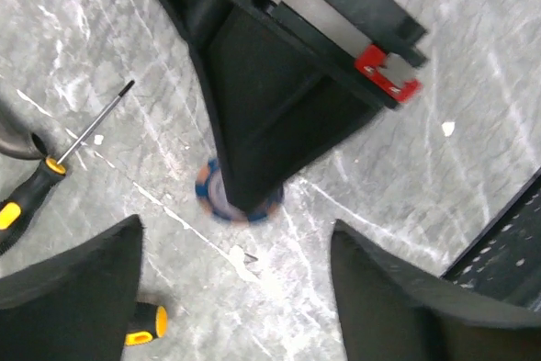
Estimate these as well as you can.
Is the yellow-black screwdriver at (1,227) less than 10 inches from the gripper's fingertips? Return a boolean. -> true
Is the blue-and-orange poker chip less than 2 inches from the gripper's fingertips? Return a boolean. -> false
